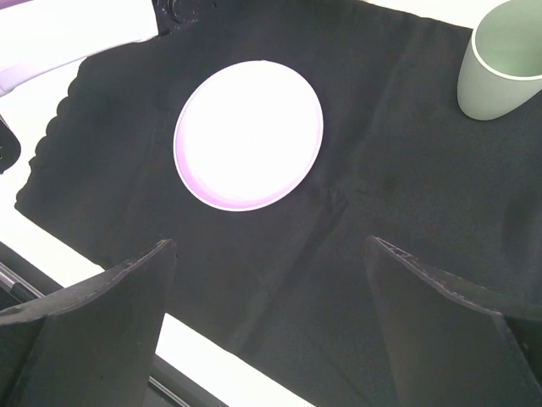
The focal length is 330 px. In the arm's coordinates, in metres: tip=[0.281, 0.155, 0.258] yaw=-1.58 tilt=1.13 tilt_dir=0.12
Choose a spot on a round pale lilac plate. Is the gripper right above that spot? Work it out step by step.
Round pale lilac plate: pixel (247, 140)
Spot straight below the gripper: (329, 270)
Offset right in the image ≈ -0.097 m
Offset up in the image ≈ 0.168 m
Image right, in the arm's axes = (cos(yaw), sin(yaw)) = (cos(-1.58), sin(-1.58)) = (-0.009, -1.000)
Image up, in the arm's axes = (-sin(yaw), cos(yaw)) = (1.000, -0.009)
Move = offset right · image right + offset up · image up = -0.097 · (-0.009, -1.000) + 0.168 · (1.000, -0.009) = (0.169, 0.095) m
New position = tip + move = (0.281, 0.155) + (0.169, 0.095) = (0.450, 0.250) m
Length of the move = √(0.169² + 0.095²) = 0.194 m
Lined up (within 0.02 m)? 0.194 ≥ 0.02, so no
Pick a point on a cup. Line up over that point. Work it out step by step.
Cup: pixel (501, 54)
Spot straight below the gripper: (329, 270)
Offset right in the image ≈ 0.191 m
Offset up in the image ≈ 0.213 m
Image right, in the arm's axes = (cos(yaw), sin(yaw)) = (cos(-1.58), sin(-1.58)) = (-0.009, -1.000)
Image up, in the arm's axes = (-sin(yaw), cos(yaw)) = (1.000, -0.009)
Move = offset right · image right + offset up · image up = 0.191 · (-0.009, -1.000) + 0.213 · (1.000, -0.009) = (0.211, -0.193) m
New position = tip + move = (0.281, 0.155) + (0.211, -0.193) = (0.492, -0.038) m
Length of the move = √(0.211² + (-0.193)²) = 0.286 m
Lined up already (within 0.02 m)? 0.286 ≥ 0.02, so no
